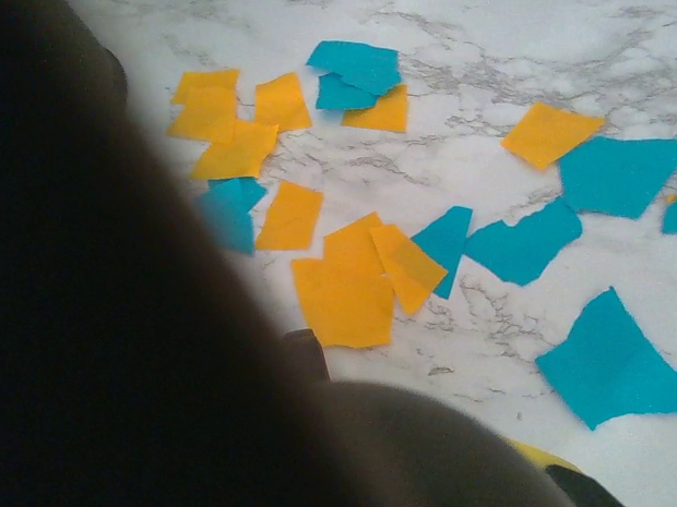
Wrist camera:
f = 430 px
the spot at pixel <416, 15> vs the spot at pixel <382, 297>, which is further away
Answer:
I think the spot at pixel <416, 15>.
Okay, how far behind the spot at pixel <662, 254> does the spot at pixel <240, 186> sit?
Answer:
Something like 7.5 centimetres.
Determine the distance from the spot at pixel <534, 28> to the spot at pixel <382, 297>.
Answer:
Estimated: 27.3 centimetres.
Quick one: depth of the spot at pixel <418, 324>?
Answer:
27.2 centimetres from the camera.
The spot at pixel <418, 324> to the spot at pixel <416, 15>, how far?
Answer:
29.3 centimetres
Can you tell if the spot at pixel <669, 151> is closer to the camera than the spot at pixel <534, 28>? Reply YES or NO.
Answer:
YES
